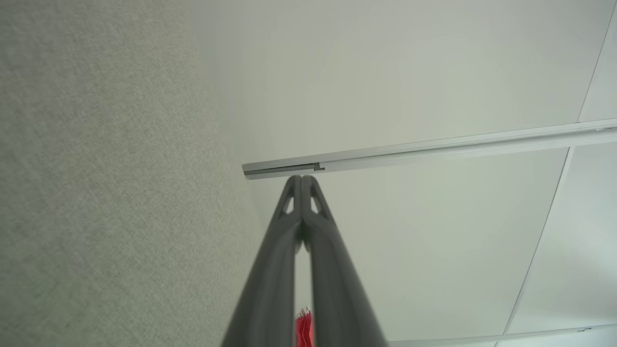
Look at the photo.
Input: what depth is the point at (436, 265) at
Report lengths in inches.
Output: Roughly 36.6 in.
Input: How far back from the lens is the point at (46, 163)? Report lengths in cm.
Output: Estimated at 13.1 cm.
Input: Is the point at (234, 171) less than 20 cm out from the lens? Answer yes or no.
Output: no
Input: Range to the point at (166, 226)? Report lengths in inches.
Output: Maybe 8.5 in.
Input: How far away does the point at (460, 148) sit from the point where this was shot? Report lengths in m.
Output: About 0.718 m.
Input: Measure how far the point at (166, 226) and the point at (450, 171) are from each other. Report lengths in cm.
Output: The distance is about 79.1 cm.
